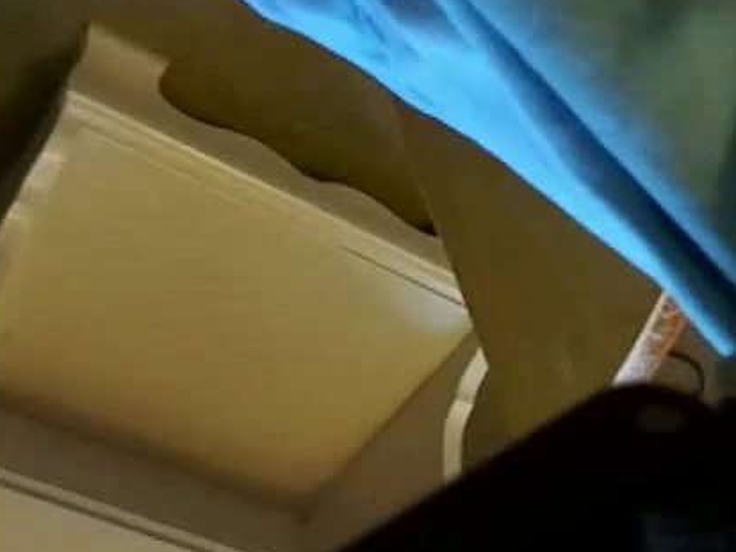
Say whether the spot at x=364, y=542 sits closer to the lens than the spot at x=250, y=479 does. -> Yes.
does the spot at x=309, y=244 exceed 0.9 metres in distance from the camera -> Yes.
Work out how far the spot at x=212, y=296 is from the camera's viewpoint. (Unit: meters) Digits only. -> 1.22
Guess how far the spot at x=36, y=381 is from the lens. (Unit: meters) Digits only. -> 1.28
